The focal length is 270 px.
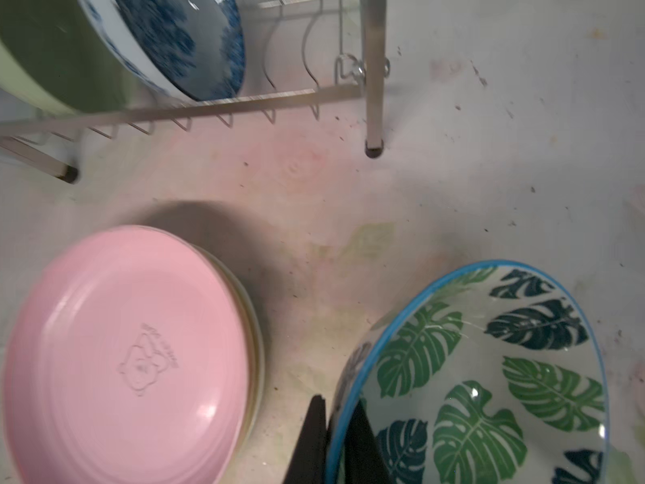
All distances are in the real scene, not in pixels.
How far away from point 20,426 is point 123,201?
183 mm

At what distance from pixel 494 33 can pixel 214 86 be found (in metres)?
0.254

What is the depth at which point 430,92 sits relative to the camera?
0.818 feet

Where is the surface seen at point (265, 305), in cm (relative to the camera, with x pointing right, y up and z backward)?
(-4.7, -5.1, -23.2)

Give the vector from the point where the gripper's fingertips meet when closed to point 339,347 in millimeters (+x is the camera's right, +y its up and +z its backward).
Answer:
(11, -25, -123)

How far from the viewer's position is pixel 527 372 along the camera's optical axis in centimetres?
11.9

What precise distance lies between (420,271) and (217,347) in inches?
6.61

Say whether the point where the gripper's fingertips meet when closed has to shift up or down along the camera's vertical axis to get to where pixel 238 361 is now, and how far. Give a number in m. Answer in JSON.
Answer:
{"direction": "down", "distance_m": 0.025}

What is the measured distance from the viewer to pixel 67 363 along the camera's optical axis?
0.226 m

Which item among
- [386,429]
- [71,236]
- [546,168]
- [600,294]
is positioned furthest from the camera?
[71,236]

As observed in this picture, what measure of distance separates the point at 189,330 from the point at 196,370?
2.9cm

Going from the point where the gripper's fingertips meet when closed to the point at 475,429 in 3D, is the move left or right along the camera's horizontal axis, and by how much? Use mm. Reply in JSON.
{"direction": "right", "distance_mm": 71}

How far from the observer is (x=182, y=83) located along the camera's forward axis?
0.730 ft

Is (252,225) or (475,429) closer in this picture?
(475,429)

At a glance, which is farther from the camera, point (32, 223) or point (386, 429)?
point (32, 223)

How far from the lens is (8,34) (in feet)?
0.578

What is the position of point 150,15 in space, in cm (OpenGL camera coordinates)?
(-12.4, 15.3, -20.9)

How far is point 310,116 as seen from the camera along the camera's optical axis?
0.264m

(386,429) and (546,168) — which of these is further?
(546,168)

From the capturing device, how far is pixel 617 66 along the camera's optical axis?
8.96 inches

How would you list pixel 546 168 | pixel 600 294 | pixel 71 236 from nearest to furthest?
1. pixel 600 294
2. pixel 546 168
3. pixel 71 236

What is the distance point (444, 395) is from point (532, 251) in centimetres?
14.7

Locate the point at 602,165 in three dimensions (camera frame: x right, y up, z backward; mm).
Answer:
(225, 58, -212)

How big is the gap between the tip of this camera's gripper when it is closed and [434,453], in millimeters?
66

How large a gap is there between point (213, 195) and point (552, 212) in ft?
0.954

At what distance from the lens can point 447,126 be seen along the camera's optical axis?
240 mm

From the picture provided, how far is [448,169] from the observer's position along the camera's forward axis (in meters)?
0.232
